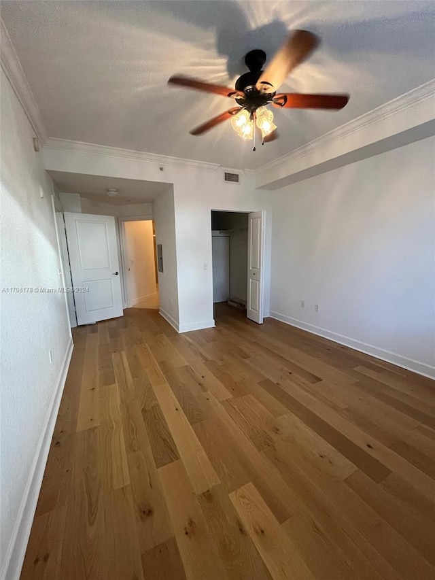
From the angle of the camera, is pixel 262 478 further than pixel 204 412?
No

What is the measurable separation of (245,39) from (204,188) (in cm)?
228

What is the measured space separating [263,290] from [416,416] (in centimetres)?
266

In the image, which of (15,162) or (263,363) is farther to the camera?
(263,363)

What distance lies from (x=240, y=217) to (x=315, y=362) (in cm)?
369

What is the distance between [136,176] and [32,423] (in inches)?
118

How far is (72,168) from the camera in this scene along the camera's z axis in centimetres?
288

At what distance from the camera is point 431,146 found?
2.26 metres

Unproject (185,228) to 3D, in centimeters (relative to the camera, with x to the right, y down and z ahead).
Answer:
(-50, -98, 362)

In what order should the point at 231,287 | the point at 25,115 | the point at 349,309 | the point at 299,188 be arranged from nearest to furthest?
the point at 25,115, the point at 349,309, the point at 299,188, the point at 231,287

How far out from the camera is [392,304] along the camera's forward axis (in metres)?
2.69

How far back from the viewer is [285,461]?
1512mm

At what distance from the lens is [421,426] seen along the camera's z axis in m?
1.78

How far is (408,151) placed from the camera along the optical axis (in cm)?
242

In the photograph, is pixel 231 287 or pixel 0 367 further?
pixel 231 287

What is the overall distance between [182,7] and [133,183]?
2.38 metres

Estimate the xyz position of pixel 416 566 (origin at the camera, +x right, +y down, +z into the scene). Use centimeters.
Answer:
(89, 122, 101)

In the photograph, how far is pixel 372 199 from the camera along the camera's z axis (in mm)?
2777

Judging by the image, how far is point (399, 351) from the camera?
264 cm

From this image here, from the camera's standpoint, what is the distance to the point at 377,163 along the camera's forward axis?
8.80ft

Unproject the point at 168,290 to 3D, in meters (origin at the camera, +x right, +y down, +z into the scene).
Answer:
(-0.93, 0.01, 4.29)

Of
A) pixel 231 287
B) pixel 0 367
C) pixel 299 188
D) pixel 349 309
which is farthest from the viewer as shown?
pixel 231 287

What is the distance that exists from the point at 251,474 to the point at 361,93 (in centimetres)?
312
